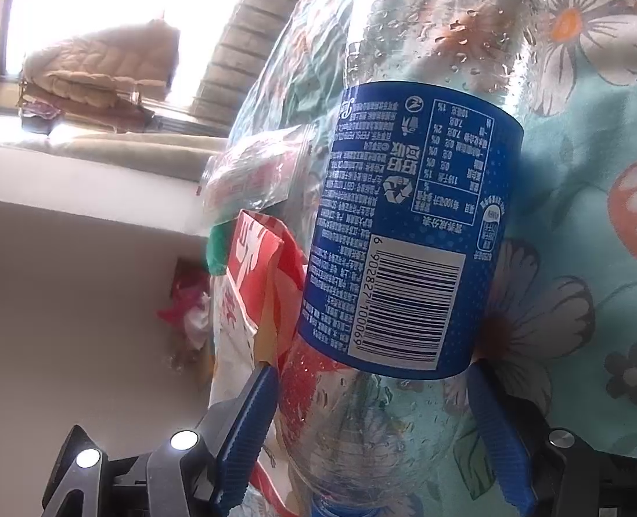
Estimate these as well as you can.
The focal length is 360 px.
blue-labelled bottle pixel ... (406, 248)
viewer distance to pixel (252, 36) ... 191cm.
